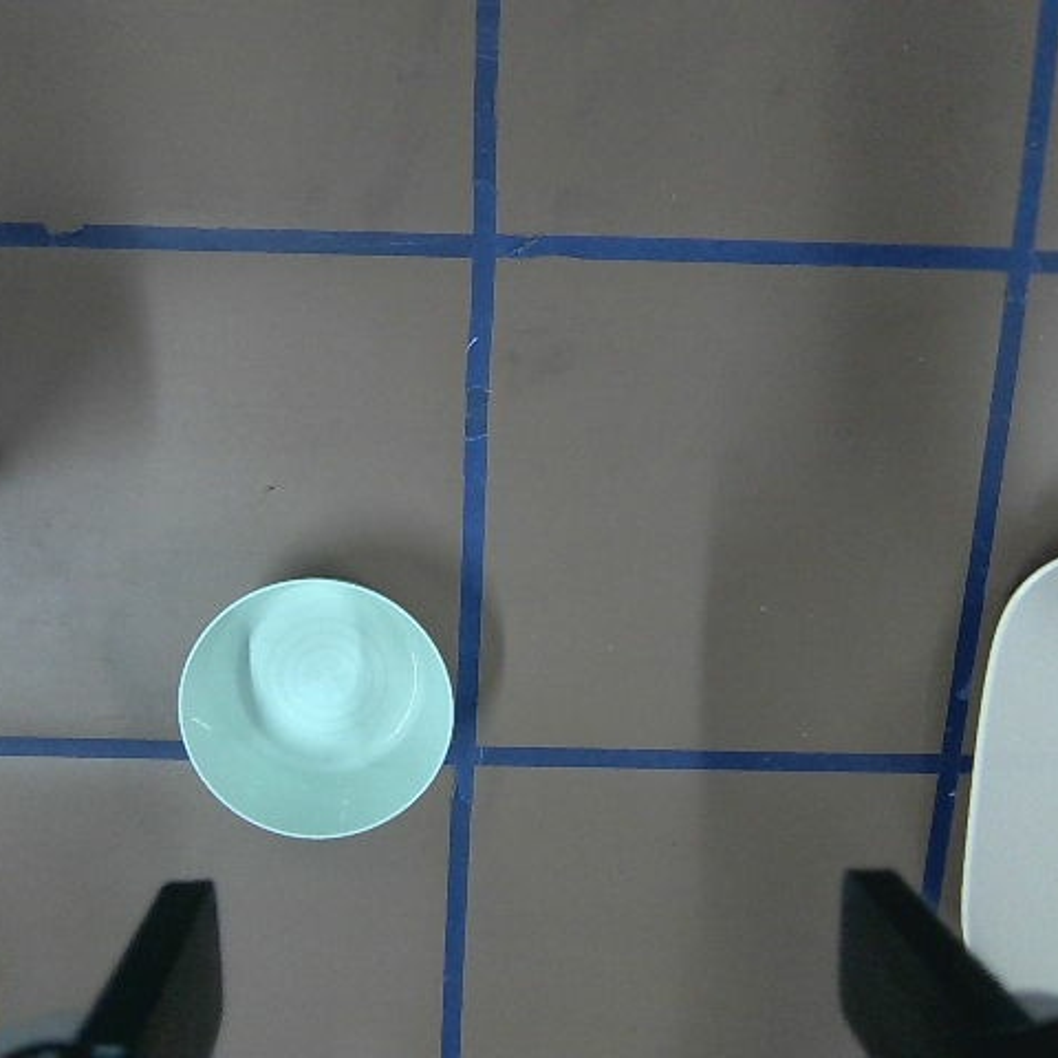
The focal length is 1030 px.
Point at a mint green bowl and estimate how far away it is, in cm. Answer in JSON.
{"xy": [314, 706], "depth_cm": 48.5}
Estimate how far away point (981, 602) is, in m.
0.480
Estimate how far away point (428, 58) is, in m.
0.427
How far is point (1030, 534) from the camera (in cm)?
47.3
